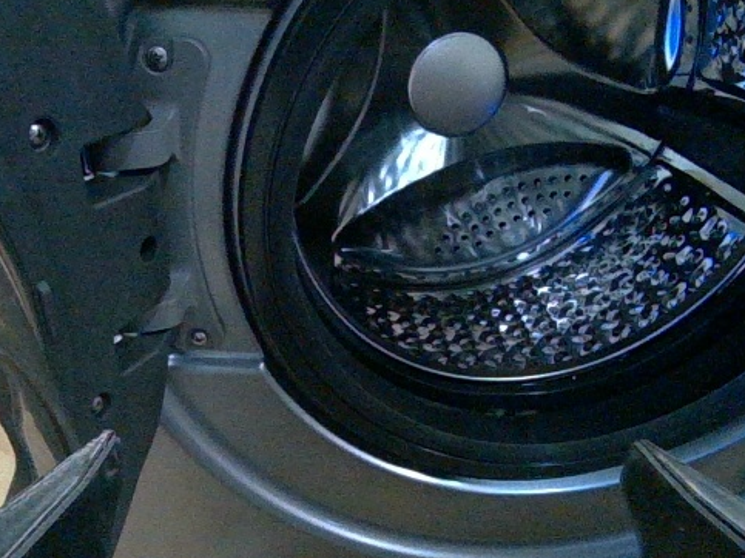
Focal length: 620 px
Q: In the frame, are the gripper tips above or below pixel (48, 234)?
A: below
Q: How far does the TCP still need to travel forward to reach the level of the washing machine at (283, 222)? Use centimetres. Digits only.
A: 23.9
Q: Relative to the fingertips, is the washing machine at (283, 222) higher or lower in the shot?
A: higher
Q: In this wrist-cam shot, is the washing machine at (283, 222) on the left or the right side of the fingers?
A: left
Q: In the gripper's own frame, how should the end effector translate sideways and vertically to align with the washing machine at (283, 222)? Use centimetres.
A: 2.5 to the left, 4.2 down
